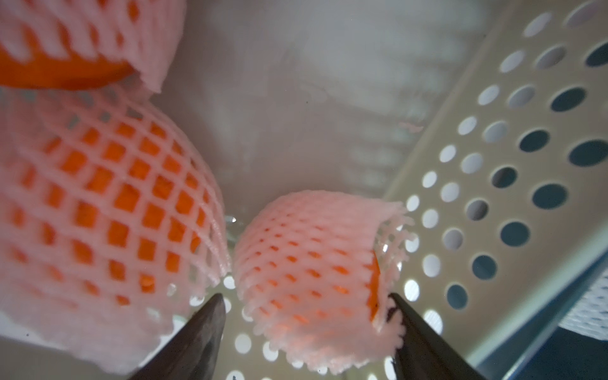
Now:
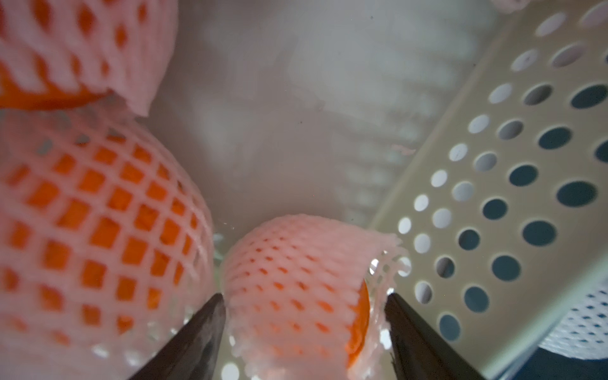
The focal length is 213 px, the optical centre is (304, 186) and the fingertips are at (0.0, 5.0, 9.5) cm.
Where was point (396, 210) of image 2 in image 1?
[404, 189]
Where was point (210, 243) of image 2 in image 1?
[222, 220]
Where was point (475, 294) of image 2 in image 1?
[483, 262]
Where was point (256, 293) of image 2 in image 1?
[269, 265]
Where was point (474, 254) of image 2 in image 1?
[482, 224]
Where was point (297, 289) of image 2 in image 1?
[310, 258]
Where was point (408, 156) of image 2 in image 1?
[416, 133]
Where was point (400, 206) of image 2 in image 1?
[408, 184]
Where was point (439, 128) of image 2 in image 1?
[447, 105]
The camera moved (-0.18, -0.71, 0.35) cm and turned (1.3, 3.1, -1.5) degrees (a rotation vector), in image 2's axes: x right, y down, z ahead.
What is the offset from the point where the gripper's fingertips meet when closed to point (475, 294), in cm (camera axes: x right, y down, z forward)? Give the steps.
Same point in image 1: (483, 262)
Lens distortion: small, but non-square pixels can throw off triangulation
Estimated depth ≈ 7.9 cm
Right of the camera ≈ 6.4 cm
Down from the camera ≈ 3.8 cm
From the fingertips = (right, down, depth) − fingertips = (6.4, 3.8, 7.9) − (0.0, 5.0, 9.5) = (6.4, -1.2, -1.6) cm
Between the fingers? no
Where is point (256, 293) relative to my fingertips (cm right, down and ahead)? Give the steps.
Same point in image 1: (269, 265)
Lens distortion: small
Corrected for the turn = (269, 265) rotated by (-1.3, -3.1, 1.5) degrees = (255, 270)
Disparity in y = 270 − 293 = -23 px
Pixels from centre = 270 − 186 = 84 px
Depth = (focal length × move down − pixels from centre × move ahead) / disparity = (213 × (-0.71) − 84 × 0.35) / (-23) = (-151.23 − 29.4) / (-23) = -180.63 / (-23) = 7.9 cm
Right of the camera ≈ -1.8 cm
Down from the camera ≈ 3.7 cm
From the fingertips = (right, down, depth) − fingertips = (-1.8, 3.7, 7.9) − (0.0, 5.0, 9.5) = (-1.8, -1.3, -1.6) cm
Between the fingers? no
